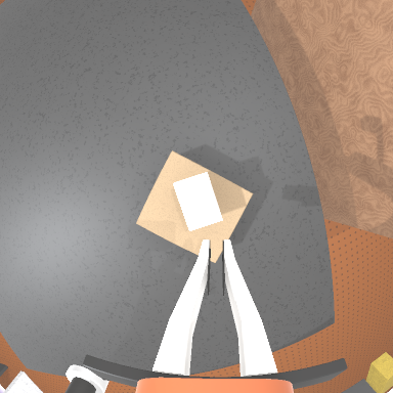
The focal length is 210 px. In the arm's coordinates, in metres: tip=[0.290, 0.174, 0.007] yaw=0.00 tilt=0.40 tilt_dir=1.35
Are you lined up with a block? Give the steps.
Block: pixel (198, 201)
Going straight down, the gripper lands at: (210, 228)
Gap right in the picture ≈ -0.013 m
Gap up in the picture ≈ 0.031 m
Picture right, in the arm's axes = (cos(yaw), sin(yaw)) = (cos(0.00), sin(0.00)) = (1.000, 0.000)
Picture up, in the arm's axes = (-sin(yaw), cos(yaw)) = (0.000, 1.000)
Move = gap right × picture right + gap up × picture up = -0.013 × (1.000, 0.000) + 0.031 × (0.000, 1.000) = (-0.013, 0.031) m
New position = tip + move = (0.290, 0.174) + (-0.013, 0.031) = (0.277, 0.205) m
Length of the move = √((-0.013)² + 0.031²) = 0.034 m
Lined up (within 0.02 m)? 0.034 ≥ 0.02, so no
